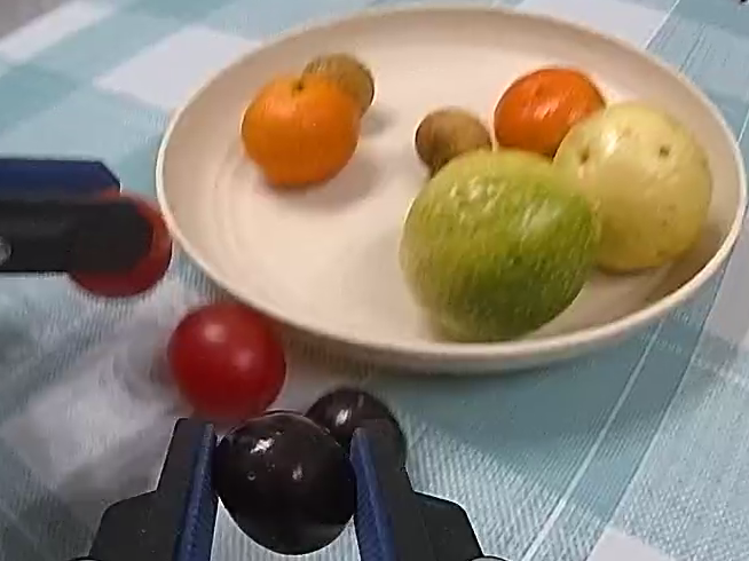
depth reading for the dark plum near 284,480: 11 cm
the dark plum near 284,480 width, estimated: 2 cm
